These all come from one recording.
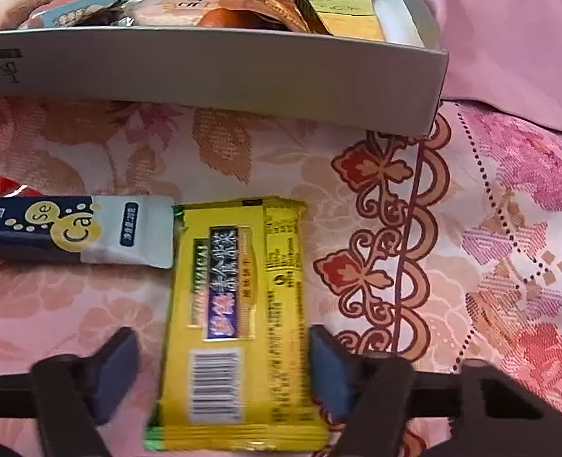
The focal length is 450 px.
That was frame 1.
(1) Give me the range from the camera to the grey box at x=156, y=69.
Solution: About 6.1 inches
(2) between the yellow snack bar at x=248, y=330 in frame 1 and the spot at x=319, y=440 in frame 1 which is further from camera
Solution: The yellow snack bar at x=248, y=330 in frame 1
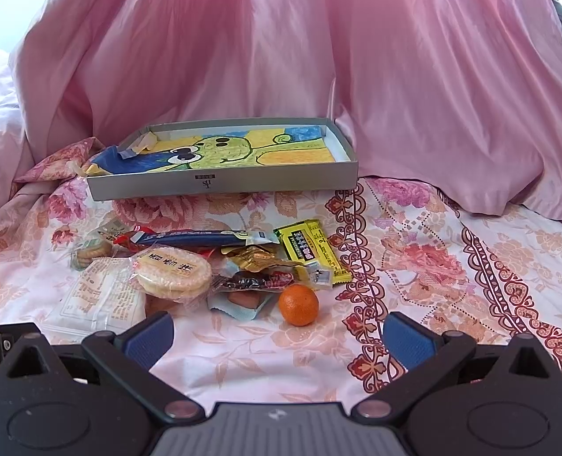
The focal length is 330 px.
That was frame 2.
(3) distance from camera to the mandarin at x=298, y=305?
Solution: About 10.7 inches
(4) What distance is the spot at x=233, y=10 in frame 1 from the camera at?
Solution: About 6.3 inches
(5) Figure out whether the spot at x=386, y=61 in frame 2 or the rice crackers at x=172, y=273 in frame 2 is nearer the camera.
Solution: The rice crackers at x=172, y=273 in frame 2
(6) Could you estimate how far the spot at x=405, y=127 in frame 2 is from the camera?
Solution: About 22.6 inches
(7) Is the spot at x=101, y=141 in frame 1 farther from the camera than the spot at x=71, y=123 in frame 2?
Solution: No
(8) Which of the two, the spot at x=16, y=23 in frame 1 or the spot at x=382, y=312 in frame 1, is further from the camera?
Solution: The spot at x=16, y=23 in frame 1
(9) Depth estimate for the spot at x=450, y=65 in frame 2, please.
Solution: About 20.4 inches
